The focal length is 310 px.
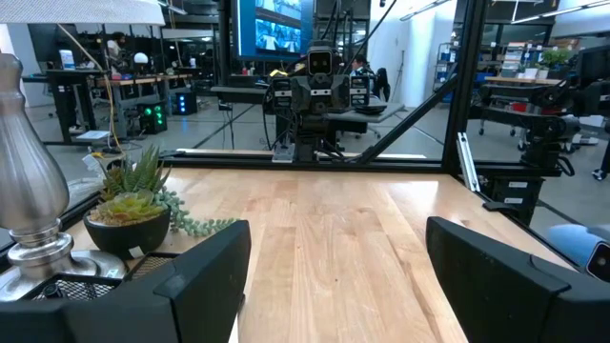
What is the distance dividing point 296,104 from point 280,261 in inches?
11.62

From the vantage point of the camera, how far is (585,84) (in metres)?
0.68

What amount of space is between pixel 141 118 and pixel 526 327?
520.0 centimetres

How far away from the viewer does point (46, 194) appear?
0.27 meters

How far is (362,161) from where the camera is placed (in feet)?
2.56

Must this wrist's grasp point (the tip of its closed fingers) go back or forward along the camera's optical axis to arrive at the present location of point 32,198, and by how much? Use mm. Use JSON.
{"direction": "forward", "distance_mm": 154}

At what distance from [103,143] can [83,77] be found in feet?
2.68

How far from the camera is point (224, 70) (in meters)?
1.40

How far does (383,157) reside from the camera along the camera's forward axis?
2.757 ft

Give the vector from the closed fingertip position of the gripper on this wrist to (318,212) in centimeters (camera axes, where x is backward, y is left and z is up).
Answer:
(-43.7, -1.0, -4.9)

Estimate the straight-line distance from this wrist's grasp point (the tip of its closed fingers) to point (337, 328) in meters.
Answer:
0.24

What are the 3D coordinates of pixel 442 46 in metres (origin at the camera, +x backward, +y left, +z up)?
(-4.654, -2.055, 1.953)

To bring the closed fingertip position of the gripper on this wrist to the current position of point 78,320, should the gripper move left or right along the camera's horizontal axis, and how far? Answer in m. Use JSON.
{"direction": "left", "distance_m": 0.038}

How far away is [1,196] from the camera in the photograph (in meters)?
0.26

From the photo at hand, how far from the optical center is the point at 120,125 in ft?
14.22

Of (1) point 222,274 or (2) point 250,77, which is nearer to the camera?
(1) point 222,274

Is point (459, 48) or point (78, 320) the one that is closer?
point (78, 320)

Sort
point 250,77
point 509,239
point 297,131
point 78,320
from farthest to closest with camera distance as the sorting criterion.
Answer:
1. point 250,77
2. point 297,131
3. point 509,239
4. point 78,320

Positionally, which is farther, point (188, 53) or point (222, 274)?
point (188, 53)

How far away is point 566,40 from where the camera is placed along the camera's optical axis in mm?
4523

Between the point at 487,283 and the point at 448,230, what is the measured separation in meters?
0.02

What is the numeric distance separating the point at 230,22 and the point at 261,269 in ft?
4.07

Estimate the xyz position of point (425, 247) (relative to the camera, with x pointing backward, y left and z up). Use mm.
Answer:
(-449, -172, -106)

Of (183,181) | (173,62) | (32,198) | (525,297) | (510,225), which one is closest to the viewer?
(525,297)

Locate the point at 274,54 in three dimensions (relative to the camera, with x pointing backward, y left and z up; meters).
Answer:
(-1.476, 0.161, 0.575)

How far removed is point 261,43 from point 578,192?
329.2cm

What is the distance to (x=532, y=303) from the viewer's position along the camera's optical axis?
62 millimetres
